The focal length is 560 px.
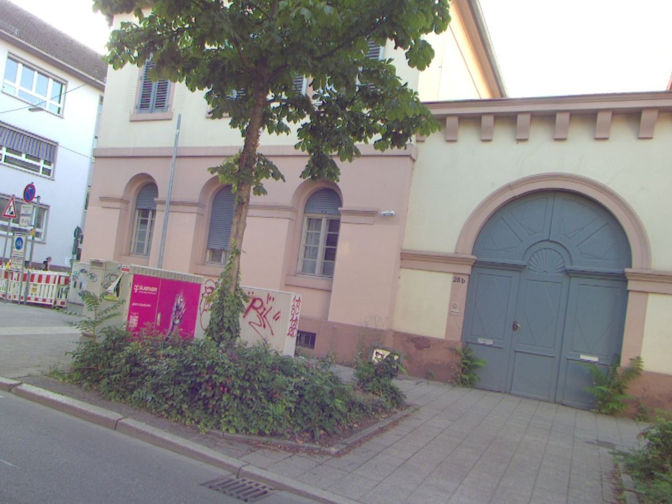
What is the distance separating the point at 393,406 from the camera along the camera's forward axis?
8262mm

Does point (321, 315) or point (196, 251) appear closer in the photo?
point (321, 315)

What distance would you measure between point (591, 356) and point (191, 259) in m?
9.02

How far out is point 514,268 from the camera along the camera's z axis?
11.5 meters

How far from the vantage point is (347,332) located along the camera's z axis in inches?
469

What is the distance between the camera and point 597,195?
10939 mm

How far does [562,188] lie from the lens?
11204 mm

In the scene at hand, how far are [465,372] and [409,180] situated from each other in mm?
3963

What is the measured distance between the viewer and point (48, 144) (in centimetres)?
2636

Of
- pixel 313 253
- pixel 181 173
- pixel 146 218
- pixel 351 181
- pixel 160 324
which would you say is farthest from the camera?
pixel 146 218

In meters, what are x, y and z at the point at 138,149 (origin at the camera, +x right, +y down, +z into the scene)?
(-5.40, -2.69, 14.95)

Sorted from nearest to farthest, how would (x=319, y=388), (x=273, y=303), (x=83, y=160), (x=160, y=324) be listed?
(x=319, y=388)
(x=160, y=324)
(x=273, y=303)
(x=83, y=160)

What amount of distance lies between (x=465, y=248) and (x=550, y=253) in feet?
5.11

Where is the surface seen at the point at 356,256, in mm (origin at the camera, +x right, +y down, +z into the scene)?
(420, 98, 12123)

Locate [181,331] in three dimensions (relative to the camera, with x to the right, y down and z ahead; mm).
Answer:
(-2466, 1220, 8682)

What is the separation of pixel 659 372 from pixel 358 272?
559 cm

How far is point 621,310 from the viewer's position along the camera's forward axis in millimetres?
10735

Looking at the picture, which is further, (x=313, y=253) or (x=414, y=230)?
(x=313, y=253)

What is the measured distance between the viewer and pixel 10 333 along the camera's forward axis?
994 cm

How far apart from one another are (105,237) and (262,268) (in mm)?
5255

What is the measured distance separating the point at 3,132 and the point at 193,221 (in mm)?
16049

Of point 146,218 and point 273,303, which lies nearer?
point 273,303

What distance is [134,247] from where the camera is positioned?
50.3ft
